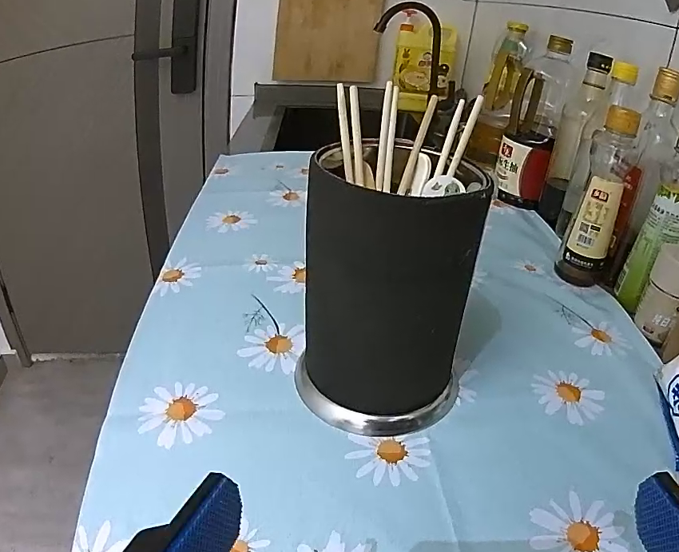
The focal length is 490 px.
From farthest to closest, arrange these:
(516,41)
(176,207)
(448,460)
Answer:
(176,207)
(516,41)
(448,460)

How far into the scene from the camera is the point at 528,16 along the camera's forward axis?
81.6 centimetres

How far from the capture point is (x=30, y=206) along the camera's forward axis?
1.329 meters

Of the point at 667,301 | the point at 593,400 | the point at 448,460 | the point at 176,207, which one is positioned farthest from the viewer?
the point at 176,207

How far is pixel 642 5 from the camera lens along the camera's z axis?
481 millimetres

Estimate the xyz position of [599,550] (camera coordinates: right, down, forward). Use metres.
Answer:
(0.149, 0.161, 0.229)

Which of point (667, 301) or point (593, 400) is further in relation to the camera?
point (667, 301)

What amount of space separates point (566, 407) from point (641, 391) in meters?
0.081

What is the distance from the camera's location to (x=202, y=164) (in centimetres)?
133.0

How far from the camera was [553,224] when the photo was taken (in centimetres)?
61.6

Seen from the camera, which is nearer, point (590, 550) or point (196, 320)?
point (590, 550)

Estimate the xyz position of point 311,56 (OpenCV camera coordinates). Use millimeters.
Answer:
(-90, -553, 1162)

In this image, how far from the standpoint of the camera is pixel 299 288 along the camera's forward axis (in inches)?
18.27

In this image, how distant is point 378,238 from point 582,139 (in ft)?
1.405

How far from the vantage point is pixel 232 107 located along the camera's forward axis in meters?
1.241

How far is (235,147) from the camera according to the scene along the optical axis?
0.854 meters

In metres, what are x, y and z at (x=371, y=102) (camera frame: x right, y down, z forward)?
(0.066, -0.435, 1.186)

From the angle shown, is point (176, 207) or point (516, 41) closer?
point (516, 41)

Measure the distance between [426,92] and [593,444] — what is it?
1.026 m

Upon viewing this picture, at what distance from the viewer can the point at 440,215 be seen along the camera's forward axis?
0.245 metres

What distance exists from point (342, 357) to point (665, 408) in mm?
267

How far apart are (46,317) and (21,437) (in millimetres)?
421

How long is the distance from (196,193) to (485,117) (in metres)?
0.896
